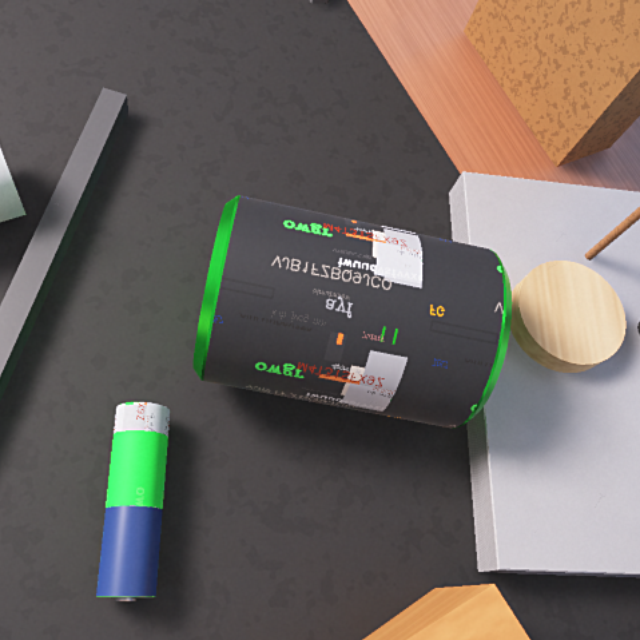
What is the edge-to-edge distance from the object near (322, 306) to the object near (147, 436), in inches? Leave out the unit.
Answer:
0.7
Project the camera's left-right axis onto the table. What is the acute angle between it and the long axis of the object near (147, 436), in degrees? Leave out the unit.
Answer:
89
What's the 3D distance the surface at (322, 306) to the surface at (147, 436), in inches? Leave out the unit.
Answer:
3.4
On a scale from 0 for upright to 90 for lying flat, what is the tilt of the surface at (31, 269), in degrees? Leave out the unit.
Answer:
90
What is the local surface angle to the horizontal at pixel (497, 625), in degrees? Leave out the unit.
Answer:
18
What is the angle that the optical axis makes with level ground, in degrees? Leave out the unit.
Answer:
65
